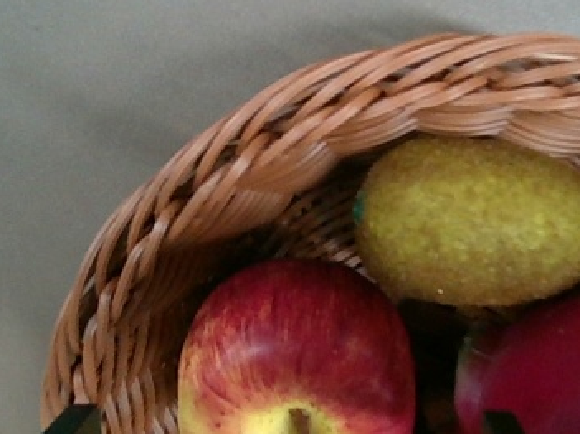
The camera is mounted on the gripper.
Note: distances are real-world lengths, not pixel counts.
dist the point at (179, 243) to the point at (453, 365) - 11 cm
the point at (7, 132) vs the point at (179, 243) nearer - the point at (179, 243)
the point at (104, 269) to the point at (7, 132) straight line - 9 cm
